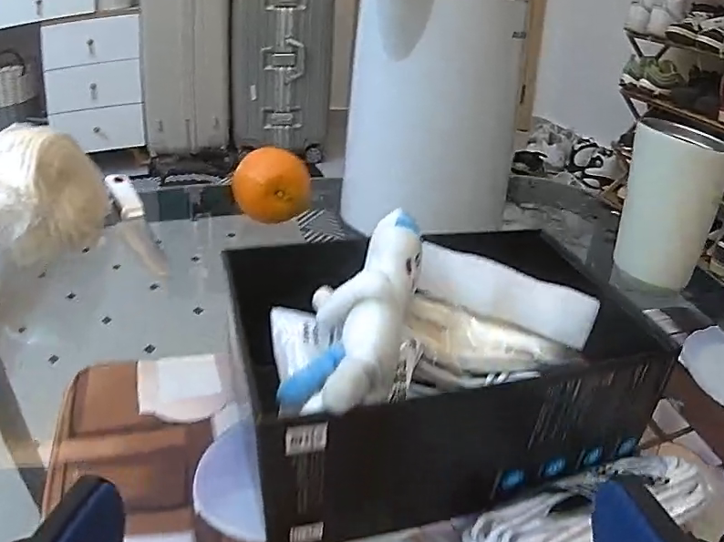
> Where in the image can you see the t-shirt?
No t-shirt in view, so I can't say.
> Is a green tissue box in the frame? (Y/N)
N
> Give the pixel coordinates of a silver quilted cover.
I'd need a view that shows the silver quilted cover, and this one doesn't.
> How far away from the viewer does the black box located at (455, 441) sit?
Roughly 190 mm
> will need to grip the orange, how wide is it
Roughly 64 mm
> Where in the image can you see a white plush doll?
(364, 318)
